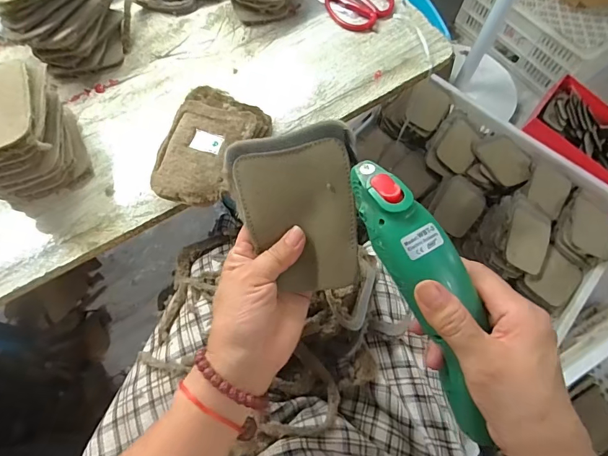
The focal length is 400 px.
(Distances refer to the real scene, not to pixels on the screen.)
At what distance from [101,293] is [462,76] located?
1.127m

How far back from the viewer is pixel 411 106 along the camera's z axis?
96.8cm

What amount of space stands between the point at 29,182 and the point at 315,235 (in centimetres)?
32.6

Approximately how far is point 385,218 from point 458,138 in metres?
0.791

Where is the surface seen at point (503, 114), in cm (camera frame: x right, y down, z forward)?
(59.2, -34.0, 119.0)

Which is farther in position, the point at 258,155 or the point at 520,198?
the point at 520,198

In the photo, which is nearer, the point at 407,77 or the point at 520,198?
the point at 407,77

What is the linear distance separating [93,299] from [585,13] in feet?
5.158

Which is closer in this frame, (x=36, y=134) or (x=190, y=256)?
(x=36, y=134)

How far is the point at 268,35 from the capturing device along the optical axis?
1.929ft

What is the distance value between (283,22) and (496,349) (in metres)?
0.546

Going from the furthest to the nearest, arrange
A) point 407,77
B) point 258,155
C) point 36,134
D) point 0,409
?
1. point 0,409
2. point 407,77
3. point 36,134
4. point 258,155

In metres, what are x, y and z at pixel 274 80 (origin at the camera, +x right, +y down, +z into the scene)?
(-0.041, -0.205, 0.552)

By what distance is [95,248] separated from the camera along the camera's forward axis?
45.0 centimetres

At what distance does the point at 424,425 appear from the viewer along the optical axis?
1.418ft

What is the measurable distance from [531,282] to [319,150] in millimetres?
711

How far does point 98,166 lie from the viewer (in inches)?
19.21

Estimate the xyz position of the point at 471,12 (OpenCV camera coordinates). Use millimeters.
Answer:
(545, -704, 1289)

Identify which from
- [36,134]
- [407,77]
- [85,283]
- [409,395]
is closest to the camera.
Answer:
[36,134]

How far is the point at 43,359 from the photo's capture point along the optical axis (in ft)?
2.857

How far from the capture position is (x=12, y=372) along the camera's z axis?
859 mm

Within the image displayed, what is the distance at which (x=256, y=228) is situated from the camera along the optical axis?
0.315 meters

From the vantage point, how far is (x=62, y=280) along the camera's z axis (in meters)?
0.938
